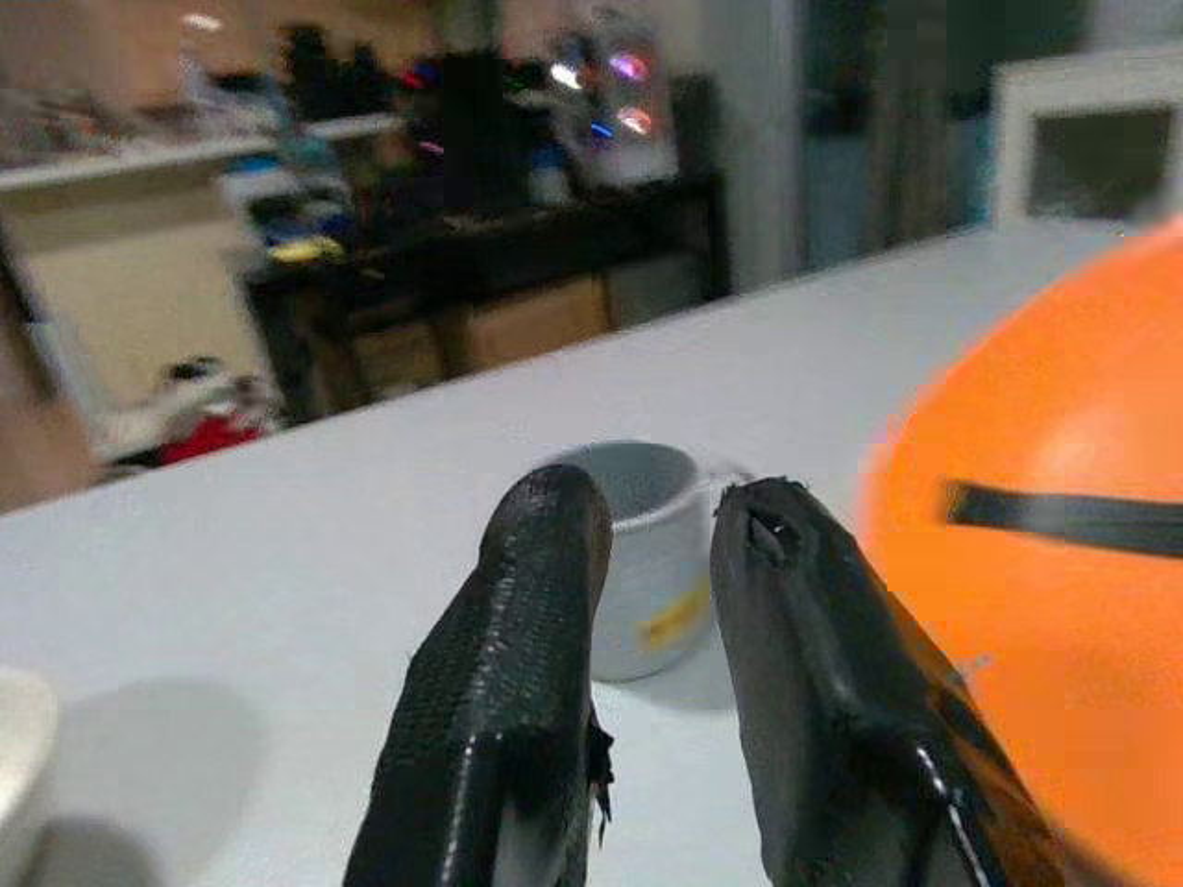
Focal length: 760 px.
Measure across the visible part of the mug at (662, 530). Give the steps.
Physical span ≈ 9.9 cm
Opposite edges: (648, 441), (684, 658)
Span in the image = √((684 − 648)² + (658 − 441)²) = 220 px
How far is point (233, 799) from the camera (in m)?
0.307
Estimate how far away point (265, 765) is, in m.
0.321
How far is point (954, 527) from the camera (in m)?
0.236
